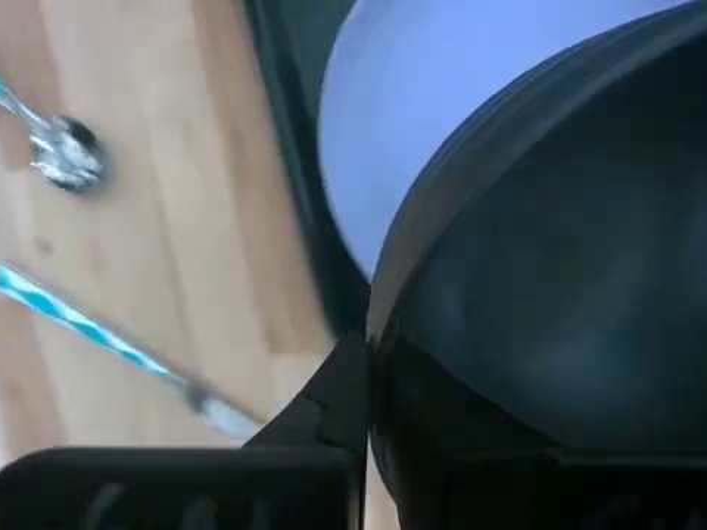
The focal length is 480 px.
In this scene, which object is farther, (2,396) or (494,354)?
(2,396)

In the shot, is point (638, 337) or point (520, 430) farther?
point (638, 337)

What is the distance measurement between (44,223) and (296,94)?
17.2 cm

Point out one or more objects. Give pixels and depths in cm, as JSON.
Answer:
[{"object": "dark bowl", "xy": [589, 280], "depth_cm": 14.5}]

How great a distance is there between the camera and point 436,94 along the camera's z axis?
0.941 feet

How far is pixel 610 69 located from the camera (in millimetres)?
78

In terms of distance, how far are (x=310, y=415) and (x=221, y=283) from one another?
237 mm

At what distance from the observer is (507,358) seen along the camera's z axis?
0.146m

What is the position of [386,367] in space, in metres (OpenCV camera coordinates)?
(0.006, 0.019, 0.089)

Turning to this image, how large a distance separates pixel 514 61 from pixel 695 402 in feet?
0.704

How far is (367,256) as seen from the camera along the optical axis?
0.264m

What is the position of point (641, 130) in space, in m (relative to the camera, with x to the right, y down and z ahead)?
(0.075, -0.035, 0.128)

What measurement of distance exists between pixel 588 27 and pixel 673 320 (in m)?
0.217

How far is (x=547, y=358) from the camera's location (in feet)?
0.484

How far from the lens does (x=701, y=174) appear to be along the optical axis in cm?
13.5

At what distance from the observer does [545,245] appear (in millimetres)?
140

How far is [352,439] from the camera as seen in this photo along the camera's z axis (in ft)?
0.198
